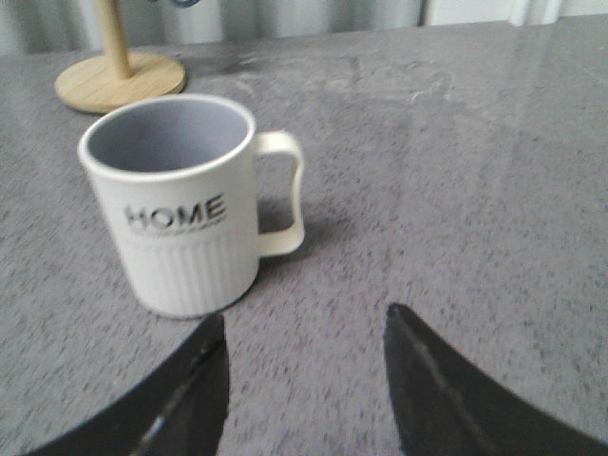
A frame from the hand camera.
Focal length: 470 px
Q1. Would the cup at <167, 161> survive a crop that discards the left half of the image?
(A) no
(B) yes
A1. (A) no

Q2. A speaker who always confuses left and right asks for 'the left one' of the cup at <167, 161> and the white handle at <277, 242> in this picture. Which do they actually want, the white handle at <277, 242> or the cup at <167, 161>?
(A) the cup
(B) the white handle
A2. (B) the white handle

